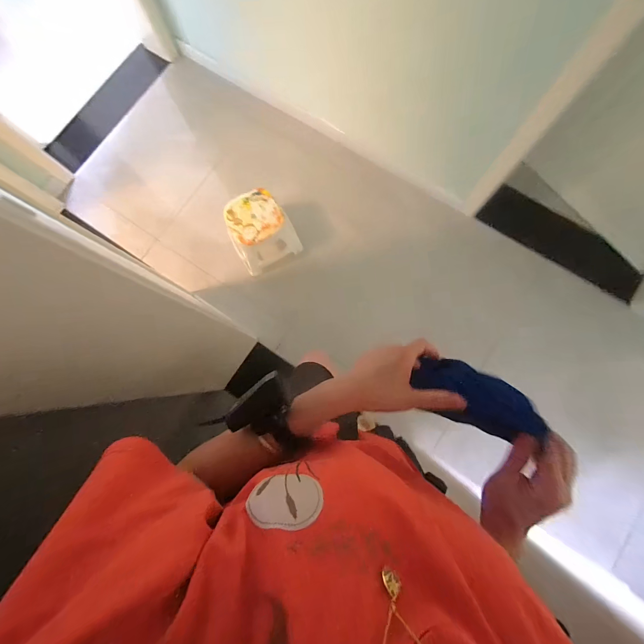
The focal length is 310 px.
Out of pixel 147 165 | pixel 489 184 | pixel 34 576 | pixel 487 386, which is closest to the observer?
pixel 34 576

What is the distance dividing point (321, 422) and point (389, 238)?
1.864m

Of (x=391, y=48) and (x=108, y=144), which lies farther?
(x=108, y=144)

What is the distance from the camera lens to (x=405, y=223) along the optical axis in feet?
6.450

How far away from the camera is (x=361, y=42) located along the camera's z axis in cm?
158.1

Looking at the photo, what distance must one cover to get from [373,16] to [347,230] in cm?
101.6

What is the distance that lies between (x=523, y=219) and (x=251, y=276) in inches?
64.83

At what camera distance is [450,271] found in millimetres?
2053

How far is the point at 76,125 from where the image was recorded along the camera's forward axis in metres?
1.916

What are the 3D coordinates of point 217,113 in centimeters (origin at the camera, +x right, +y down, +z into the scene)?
(-62.0, -123.9, 184.6)

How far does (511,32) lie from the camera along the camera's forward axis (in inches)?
43.24

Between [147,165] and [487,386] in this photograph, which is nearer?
[487,386]

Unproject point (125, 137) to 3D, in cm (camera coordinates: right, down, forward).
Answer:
(-111.9, -104.8, 176.6)

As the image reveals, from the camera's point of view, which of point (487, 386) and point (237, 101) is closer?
point (487, 386)

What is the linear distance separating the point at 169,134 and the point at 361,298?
154.8cm

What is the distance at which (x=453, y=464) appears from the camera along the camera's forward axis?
4.400ft

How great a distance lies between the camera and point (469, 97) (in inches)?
53.22

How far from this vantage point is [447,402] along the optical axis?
1.044 feet

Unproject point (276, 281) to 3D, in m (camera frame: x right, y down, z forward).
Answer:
(-0.234, -0.208, 1.593)

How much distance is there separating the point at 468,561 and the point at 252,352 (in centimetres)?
130.4

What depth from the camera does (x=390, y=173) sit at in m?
1.829

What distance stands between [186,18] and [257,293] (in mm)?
1556

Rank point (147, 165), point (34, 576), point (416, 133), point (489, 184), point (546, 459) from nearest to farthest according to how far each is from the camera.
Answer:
point (34, 576), point (546, 459), point (489, 184), point (416, 133), point (147, 165)
